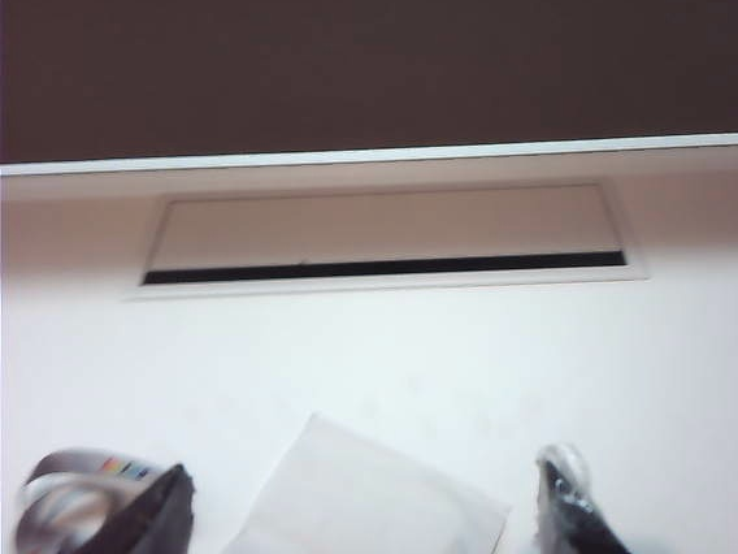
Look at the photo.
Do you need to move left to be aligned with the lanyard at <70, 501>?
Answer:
Yes
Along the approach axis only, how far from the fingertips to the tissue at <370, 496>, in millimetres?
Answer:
152 millimetres
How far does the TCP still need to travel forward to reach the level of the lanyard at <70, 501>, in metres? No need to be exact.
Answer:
0.14 metres
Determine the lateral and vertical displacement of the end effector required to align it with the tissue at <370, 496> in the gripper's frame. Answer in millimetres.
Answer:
Left by 24 millimetres and down by 223 millimetres
